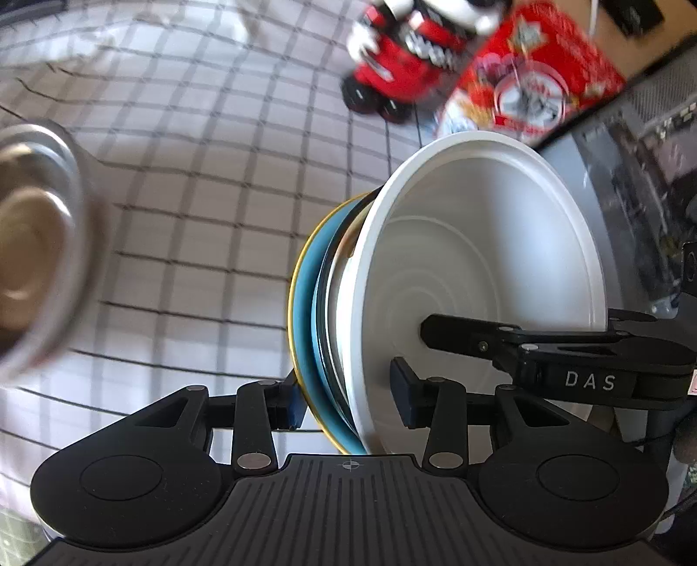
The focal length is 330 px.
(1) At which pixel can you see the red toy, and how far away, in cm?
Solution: (x=400, y=65), 26.3 cm
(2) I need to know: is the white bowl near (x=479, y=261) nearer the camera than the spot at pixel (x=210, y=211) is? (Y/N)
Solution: Y.
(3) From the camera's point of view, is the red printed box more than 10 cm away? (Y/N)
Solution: Y.
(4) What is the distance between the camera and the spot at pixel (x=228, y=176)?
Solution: 25.8 cm.
